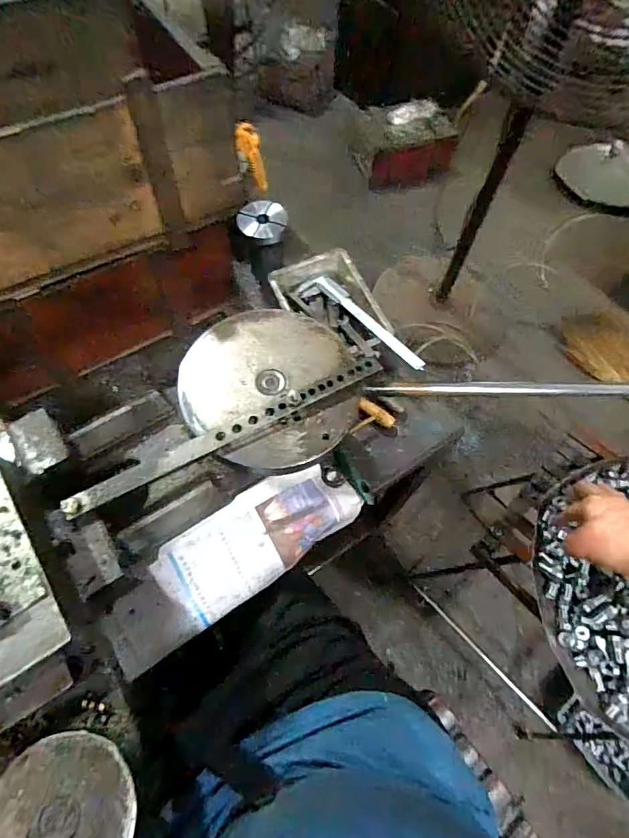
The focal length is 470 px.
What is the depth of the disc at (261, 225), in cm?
66.1
